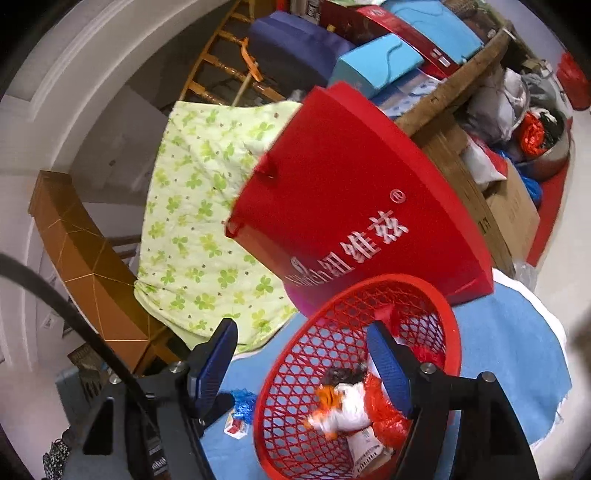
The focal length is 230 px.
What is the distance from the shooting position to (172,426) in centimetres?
4.5

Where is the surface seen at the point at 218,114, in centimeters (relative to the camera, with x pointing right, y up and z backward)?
(-41.4, 74.6, -93.0)

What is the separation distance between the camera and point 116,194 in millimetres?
2411

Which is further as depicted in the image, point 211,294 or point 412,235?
point 211,294

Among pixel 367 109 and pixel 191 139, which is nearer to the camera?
pixel 367 109

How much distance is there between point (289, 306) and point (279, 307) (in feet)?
0.176

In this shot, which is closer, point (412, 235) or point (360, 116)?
point (360, 116)

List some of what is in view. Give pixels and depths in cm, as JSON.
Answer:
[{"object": "orange-and-white wrapper", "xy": [340, 406], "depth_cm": 22.1}, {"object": "printed white packet", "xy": [366, 447], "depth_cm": 16.8}, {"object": "dark scrap", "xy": [344, 375], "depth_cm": 28.7}]

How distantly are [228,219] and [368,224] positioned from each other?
19.9cm

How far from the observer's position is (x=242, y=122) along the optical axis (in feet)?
2.606

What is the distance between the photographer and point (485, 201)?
0.417 metres

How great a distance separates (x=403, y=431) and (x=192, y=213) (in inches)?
52.74

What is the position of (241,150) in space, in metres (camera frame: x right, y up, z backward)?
(-0.213, 0.404, -0.745)

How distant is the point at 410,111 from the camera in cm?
35.3

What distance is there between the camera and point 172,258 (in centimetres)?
122.7

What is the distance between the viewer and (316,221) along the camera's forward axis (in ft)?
0.873

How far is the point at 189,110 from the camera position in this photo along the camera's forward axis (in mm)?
1052

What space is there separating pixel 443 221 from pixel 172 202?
139.0cm
